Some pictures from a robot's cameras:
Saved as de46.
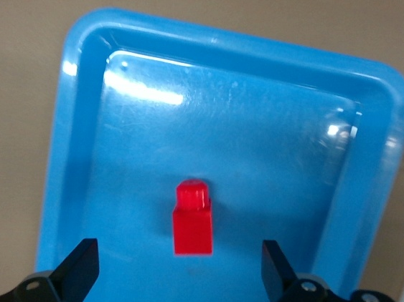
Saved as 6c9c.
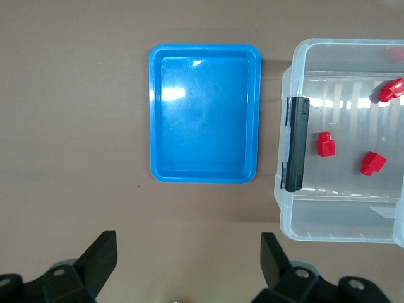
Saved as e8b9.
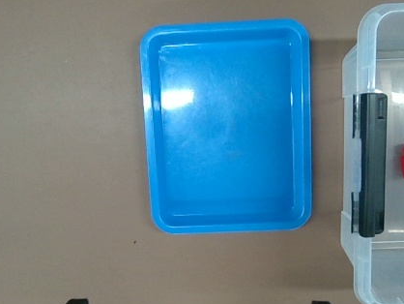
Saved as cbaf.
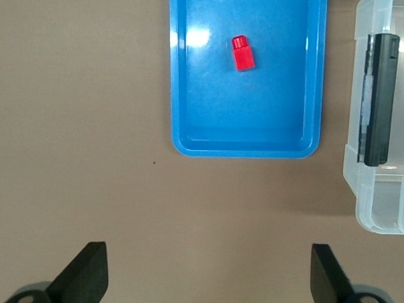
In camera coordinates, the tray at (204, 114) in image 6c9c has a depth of 62 centimetres.
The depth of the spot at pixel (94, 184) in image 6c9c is 66 centimetres.
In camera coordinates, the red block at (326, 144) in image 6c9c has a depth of 59 centimetres.
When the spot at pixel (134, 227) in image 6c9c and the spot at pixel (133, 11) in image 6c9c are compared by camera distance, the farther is the spot at pixel (134, 227) in image 6c9c.
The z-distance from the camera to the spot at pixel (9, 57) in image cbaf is 65 centimetres.
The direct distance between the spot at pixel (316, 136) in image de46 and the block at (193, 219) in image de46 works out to 13 centimetres.
